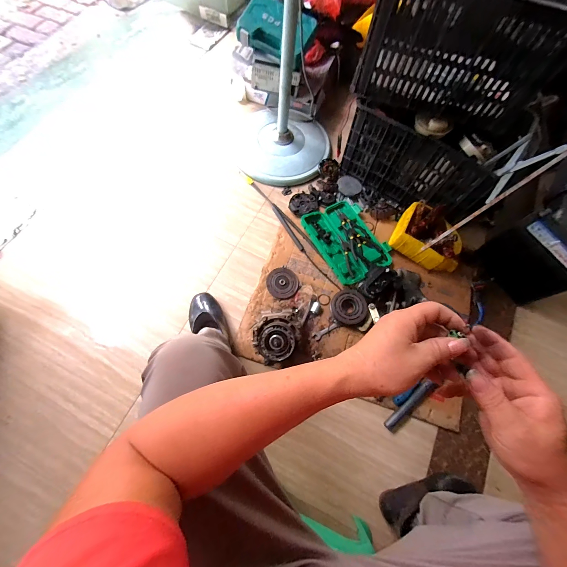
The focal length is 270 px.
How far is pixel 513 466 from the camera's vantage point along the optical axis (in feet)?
0.79

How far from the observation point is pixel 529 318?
3.102 ft

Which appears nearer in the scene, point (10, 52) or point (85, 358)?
point (85, 358)

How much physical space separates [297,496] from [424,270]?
2.577 ft

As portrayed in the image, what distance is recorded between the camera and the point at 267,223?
990 mm

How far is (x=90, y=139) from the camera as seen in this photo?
1.15 m

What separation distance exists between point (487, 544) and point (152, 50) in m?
2.16

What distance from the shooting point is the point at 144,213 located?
3.533 feet

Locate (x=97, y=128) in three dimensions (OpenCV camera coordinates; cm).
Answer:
(-81.0, -67.4, 117.8)

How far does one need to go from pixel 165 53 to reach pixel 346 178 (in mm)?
1253

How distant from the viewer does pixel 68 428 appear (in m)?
0.74

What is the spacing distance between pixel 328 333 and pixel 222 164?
0.80 metres

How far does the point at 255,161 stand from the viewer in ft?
3.57

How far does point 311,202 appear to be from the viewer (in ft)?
3.29

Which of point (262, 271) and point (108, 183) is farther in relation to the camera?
point (108, 183)

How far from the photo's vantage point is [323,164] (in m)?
1.07

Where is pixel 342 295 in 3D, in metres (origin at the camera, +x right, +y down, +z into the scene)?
(0.190, 0.039, 0.869)

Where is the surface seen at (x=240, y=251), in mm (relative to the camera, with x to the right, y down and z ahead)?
(-150, -112, 944)

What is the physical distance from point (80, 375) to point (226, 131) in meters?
1.06

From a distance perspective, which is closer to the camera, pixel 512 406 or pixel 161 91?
pixel 512 406

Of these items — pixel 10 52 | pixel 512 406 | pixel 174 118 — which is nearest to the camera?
pixel 512 406

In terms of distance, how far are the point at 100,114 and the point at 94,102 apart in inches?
4.28

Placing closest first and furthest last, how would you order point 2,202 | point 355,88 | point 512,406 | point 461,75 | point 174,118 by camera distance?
point 512,406 < point 461,75 < point 355,88 < point 2,202 < point 174,118
